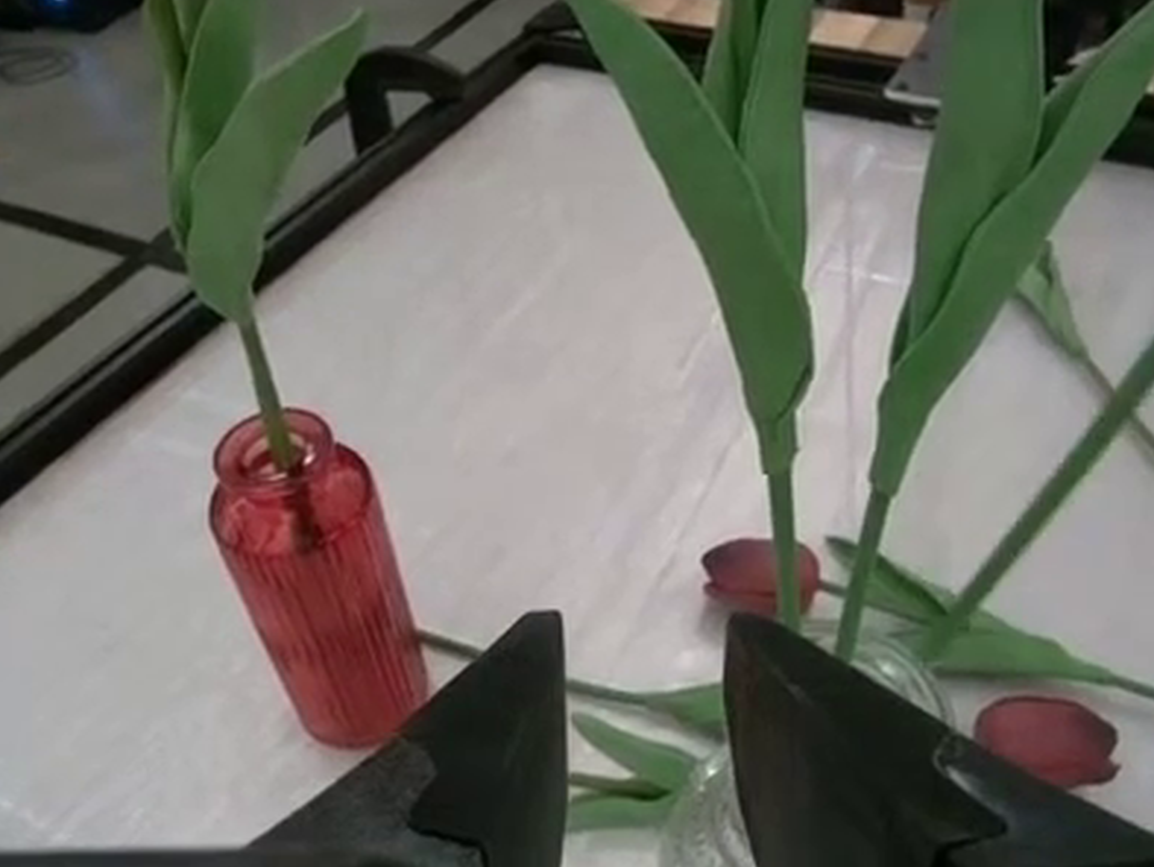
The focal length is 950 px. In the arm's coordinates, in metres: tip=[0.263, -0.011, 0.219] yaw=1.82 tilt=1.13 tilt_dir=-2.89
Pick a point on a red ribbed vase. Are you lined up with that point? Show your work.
Red ribbed vase: at (317, 581)
Spot straight below the gripper: below the image
Offset right in the image ≈ -0.086 m
Offset up in the image ≈ 0.123 m
Image right, in the arm's axes = (cos(yaw), sin(yaw)) = (cos(1.82), sin(1.82)) = (-0.247, 0.969)
Image up, in the arm's axes = (-sin(yaw), cos(yaw)) = (-0.969, -0.247)
Move = offset right × image right + offset up × image up = -0.086 × (-0.247, 0.969) + 0.123 × (-0.969, -0.247) = (-0.098, -0.114) m
Target = tip + move = (0.263, -0.011) + (-0.098, -0.114) = (0.165, -0.125) m
Distance to move = √((-0.098)² + (-0.114)²) = 0.150 m
Lined up (within 0.02 m)? 0.150 ≥ 0.02, so no
